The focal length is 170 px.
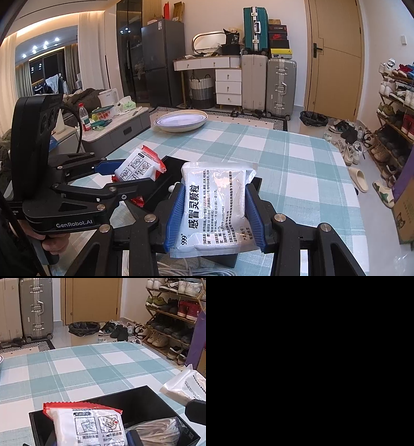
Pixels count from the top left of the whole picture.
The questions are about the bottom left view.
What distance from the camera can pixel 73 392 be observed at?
350mm

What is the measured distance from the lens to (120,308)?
2.67 meters

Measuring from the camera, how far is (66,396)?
335 mm

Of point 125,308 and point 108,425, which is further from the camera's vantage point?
point 125,308

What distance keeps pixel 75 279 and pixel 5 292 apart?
1023 mm

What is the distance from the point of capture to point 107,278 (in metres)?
2.36

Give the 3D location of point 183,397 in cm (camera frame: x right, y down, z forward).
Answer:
(6.5, 2.6, 12.4)

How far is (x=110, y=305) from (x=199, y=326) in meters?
1.63

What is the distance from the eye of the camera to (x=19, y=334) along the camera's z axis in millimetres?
1730

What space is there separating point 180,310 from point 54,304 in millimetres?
1614

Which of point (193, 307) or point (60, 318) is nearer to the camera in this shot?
point (193, 307)

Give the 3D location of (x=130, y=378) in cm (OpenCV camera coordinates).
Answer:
(6.9, 3.8, 41.8)

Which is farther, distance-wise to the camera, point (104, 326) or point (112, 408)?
point (104, 326)

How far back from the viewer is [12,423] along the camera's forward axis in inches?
10.03

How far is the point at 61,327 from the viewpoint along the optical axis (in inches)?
92.10

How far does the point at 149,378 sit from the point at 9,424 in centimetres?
33.6

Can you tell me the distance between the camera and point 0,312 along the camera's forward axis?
1519mm
